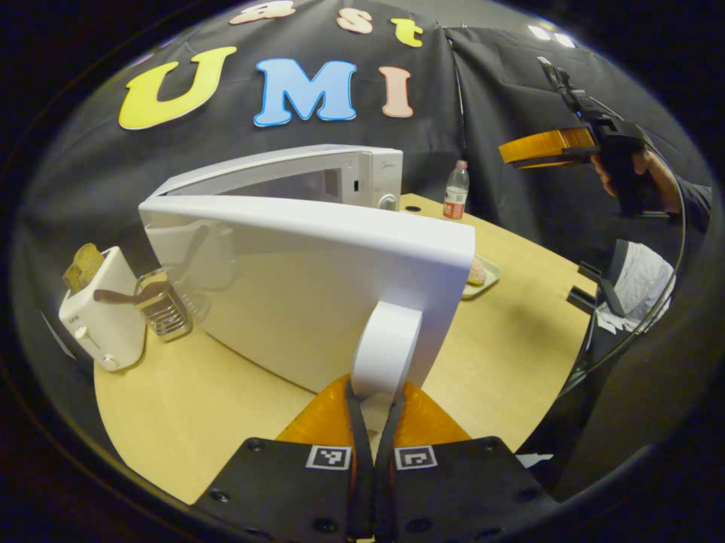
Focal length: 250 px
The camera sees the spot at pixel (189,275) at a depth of 0.207 m.
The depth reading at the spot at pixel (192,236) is 0.158 m.
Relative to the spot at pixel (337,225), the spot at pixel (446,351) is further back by 0.234 m.
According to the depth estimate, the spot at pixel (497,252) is 0.598 m from the camera.
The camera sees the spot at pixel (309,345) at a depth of 0.179 m.
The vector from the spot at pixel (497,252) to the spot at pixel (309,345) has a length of 0.605 m.
